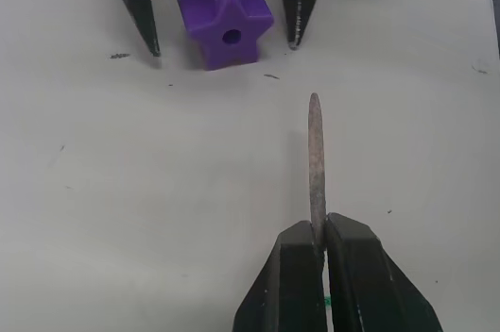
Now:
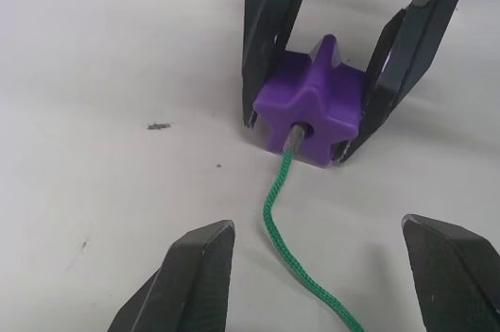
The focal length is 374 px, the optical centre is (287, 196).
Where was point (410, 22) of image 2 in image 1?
out of view
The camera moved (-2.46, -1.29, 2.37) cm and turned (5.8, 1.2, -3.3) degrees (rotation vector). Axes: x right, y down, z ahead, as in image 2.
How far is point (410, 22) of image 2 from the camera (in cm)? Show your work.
In image 1: out of view, so can't triangulate
Estimated depth ≈ 10.8 cm
